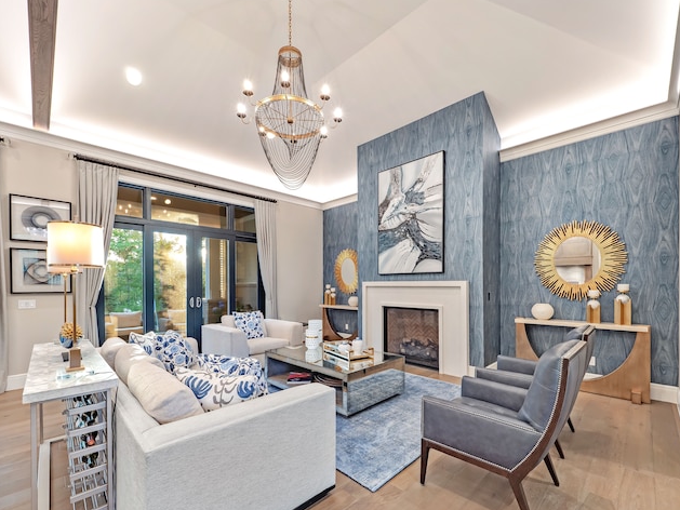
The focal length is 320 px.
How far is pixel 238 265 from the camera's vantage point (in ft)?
19.8

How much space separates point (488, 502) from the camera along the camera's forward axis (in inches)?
72.1

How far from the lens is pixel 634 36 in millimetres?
2914

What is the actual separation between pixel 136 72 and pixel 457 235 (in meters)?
4.33

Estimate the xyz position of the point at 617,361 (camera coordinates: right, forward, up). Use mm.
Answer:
(3102, 3602, -1186)

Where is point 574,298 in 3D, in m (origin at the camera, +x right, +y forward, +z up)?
(2.85, 3.91, -0.53)

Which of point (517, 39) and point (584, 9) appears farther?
point (517, 39)

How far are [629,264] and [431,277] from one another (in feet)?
7.05

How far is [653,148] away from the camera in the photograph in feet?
11.4

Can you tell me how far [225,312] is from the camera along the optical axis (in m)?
5.83

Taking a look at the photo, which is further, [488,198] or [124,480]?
[488,198]

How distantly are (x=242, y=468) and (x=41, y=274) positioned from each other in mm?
4028

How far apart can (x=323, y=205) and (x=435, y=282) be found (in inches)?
148

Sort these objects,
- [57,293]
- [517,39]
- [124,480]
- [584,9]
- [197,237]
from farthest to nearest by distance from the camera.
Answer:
[197,237]
[57,293]
[517,39]
[584,9]
[124,480]

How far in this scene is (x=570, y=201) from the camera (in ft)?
13.1

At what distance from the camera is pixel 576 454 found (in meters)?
2.32

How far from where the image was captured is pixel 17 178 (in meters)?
3.80

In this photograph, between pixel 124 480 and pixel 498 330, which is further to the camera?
pixel 498 330

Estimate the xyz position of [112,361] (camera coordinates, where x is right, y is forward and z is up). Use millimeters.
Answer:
(-1627, 2332, -762)

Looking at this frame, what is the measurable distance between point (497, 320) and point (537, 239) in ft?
3.93

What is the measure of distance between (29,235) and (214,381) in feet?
12.4

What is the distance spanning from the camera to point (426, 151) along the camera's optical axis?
460 centimetres

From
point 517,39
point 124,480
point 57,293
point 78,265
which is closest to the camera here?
point 124,480
